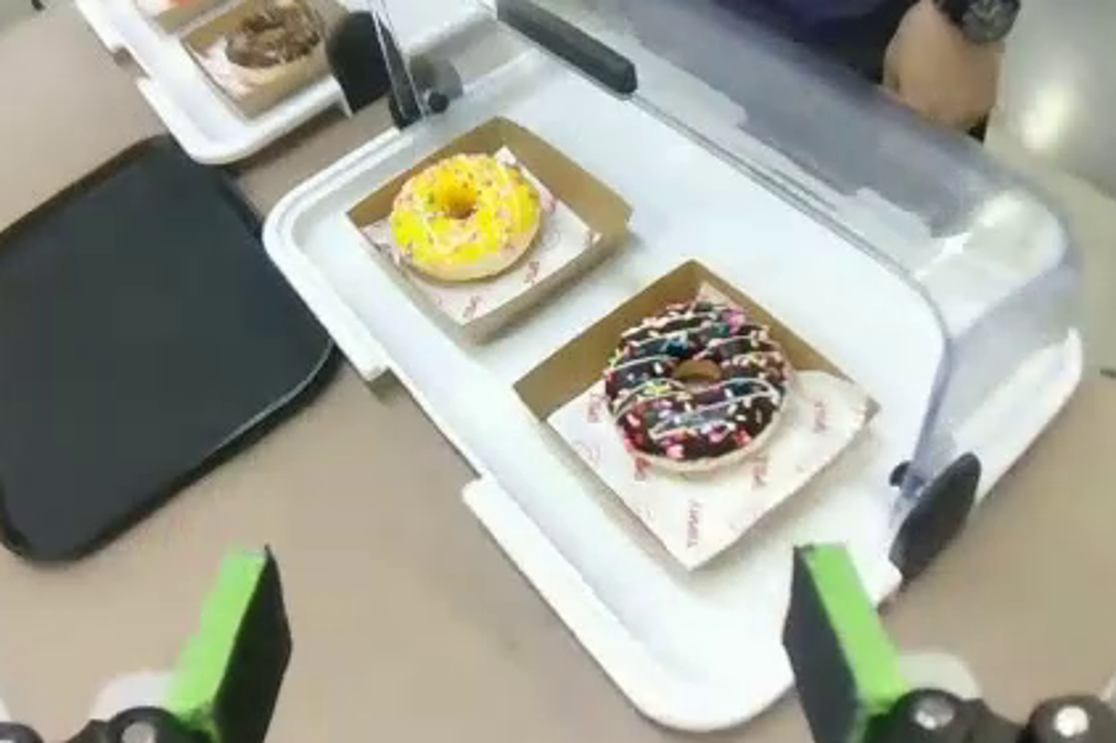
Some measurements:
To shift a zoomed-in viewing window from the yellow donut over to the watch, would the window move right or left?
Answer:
Right
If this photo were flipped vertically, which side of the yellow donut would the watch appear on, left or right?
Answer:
Right
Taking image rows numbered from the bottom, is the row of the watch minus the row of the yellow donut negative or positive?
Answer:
Positive
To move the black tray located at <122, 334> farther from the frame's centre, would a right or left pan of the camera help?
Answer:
Right
